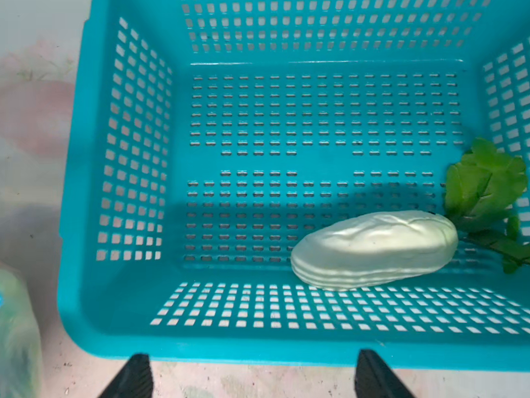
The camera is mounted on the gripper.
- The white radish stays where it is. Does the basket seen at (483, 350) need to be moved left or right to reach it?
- left
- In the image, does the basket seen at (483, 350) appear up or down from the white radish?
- down
